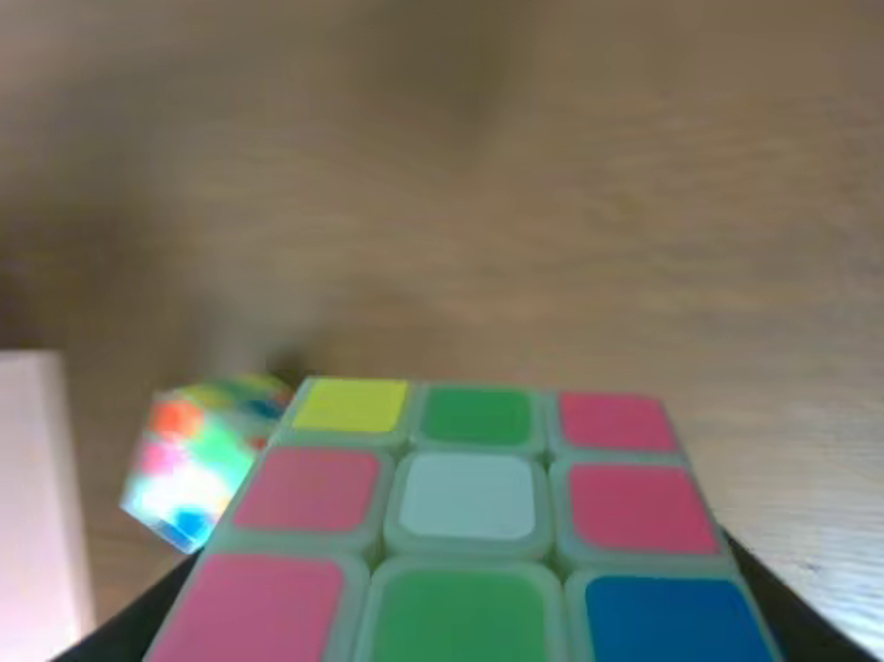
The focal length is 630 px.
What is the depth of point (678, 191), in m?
0.225
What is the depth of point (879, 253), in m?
0.204
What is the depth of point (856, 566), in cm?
21.7
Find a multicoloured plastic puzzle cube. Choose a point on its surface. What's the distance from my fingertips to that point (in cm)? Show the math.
Where the fingertips would meet: at (443, 543), depth: about 9.5 cm
Multicoloured plastic puzzle cube: at (208, 430), depth: about 24.1 cm
Forward = object depth - fingertip depth = 24.1 - 9.5 = 14.6 cm
Right of the fingertips: about -9.1 cm
Down from the fingertips: about 1.0 cm
Straight-line distance = sqrt(forward^2 + right^2 + down^2) = sqrt(14.6^2 + (-9.1)^2 + 1.0^2) = 17.2 cm
